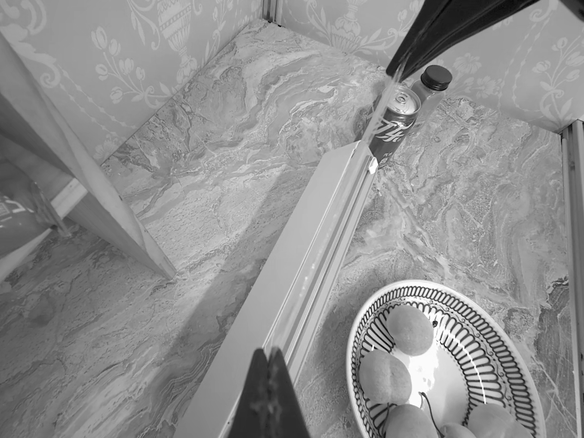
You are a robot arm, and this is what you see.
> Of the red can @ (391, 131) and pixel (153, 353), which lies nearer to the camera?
pixel (153, 353)
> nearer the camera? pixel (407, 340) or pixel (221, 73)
pixel (407, 340)
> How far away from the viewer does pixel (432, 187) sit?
46.4 centimetres
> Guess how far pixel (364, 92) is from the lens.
55.4 centimetres
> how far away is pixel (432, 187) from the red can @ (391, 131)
14.7 centimetres
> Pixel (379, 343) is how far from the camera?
32.9 centimetres
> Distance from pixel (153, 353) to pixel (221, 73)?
49.1 centimetres
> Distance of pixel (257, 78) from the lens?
53.0 centimetres
